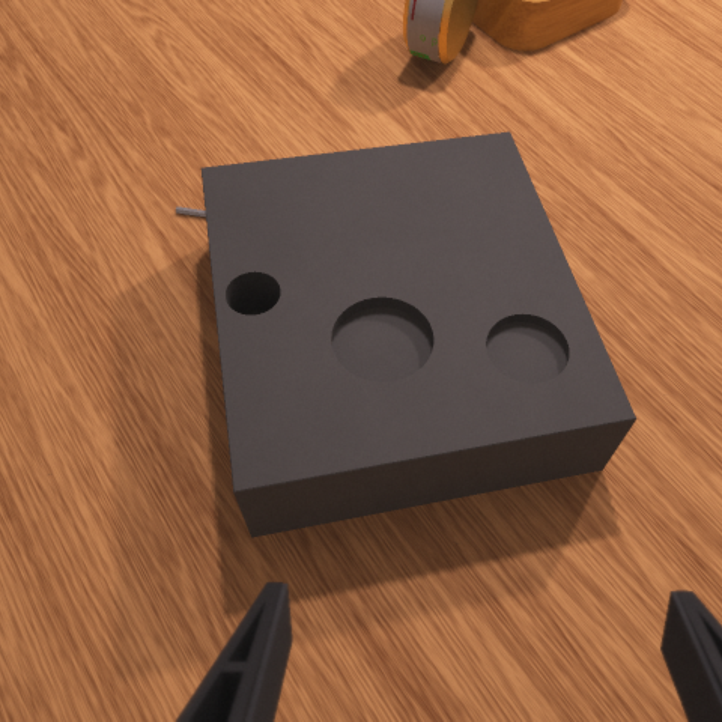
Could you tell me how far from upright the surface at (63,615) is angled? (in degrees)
90 degrees

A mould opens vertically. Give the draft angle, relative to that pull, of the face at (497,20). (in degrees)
0 degrees

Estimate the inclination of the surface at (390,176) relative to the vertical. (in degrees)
90 degrees

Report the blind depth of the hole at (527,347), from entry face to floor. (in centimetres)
0.7 cm

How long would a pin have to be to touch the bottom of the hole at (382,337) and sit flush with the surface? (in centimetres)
0.9 cm

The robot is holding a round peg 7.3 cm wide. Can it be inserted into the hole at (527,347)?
no

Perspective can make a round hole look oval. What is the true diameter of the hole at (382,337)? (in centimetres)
5.1 cm

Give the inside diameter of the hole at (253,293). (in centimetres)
2.8 cm

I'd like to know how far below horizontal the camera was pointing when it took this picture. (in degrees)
57 degrees

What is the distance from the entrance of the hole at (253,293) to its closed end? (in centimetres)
3.3 cm

